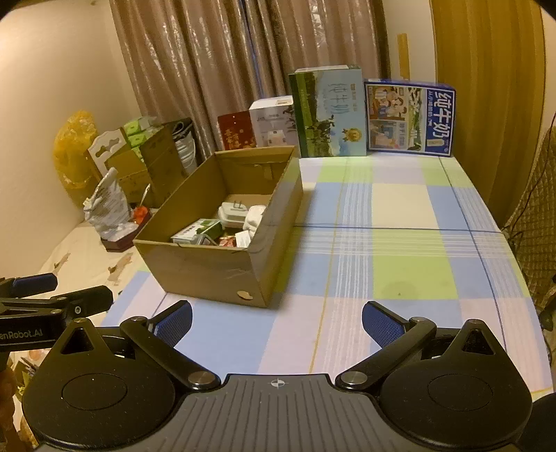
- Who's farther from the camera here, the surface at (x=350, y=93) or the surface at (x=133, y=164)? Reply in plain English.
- The surface at (x=133, y=164) is the more distant one.
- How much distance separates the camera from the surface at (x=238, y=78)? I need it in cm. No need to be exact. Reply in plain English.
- Somewhere near 145 centimeters.
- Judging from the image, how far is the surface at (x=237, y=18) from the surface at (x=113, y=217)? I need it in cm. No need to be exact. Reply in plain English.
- I get 138 centimeters.
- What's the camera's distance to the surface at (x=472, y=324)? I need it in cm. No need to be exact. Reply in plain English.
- Close to 7 centimeters.
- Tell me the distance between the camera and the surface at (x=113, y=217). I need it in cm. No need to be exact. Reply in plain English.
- The camera is 112 centimeters from the surface at (x=113, y=217).
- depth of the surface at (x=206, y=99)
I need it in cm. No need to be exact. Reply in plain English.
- 158 centimeters or so.
